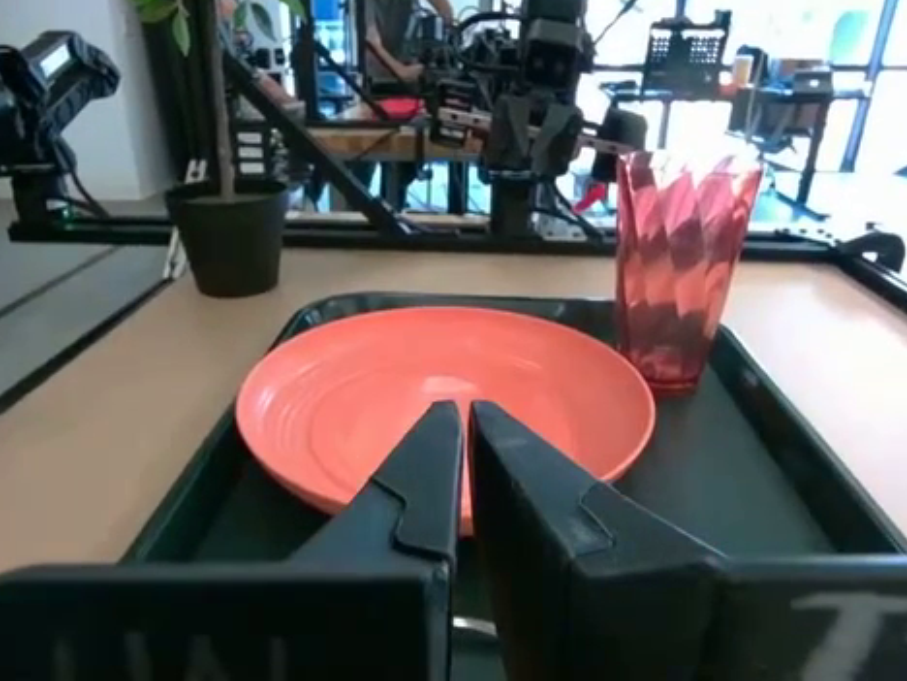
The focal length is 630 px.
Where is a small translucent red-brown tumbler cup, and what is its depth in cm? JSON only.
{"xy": [683, 198], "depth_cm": 40.4}
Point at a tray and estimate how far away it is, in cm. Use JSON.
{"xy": [739, 476], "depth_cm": 36.9}
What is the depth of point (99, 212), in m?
0.89
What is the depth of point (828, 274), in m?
0.70
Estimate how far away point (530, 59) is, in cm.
54.2
